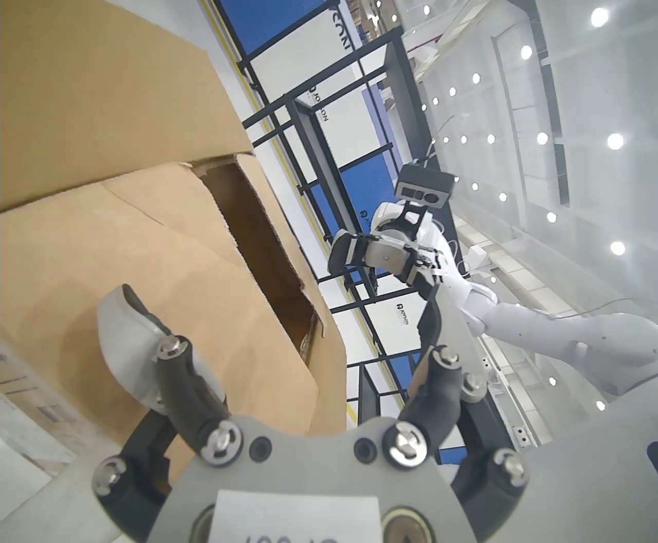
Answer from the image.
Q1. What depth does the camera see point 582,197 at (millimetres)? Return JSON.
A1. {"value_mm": 3596}

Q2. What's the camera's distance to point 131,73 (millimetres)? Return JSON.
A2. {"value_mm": 153}

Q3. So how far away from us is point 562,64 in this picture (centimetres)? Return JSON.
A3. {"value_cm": 315.8}

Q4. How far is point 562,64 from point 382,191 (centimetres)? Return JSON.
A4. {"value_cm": 360.2}

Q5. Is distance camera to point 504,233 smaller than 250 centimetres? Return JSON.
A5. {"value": false}

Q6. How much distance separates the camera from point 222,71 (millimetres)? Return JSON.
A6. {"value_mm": 2139}

